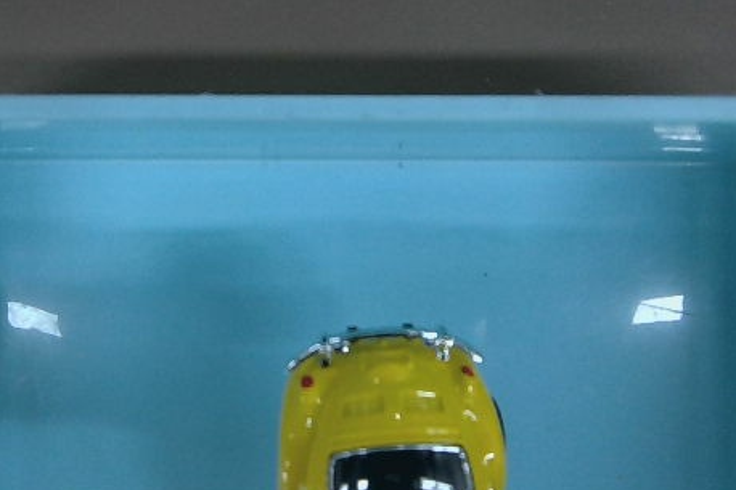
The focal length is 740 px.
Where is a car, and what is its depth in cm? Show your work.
Position in the image: (391, 439)
Edges: (280, 443), (505, 443)
Apparent span = 505 - 280 = 225 px
True span ≈ 4.6 cm
Distance from the camera = focal length * true span / apparent span = 740 * 4.6 / 225 = 15.1 cm
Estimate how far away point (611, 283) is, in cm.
23.6
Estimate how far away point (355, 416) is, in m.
0.146
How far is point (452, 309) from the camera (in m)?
0.237
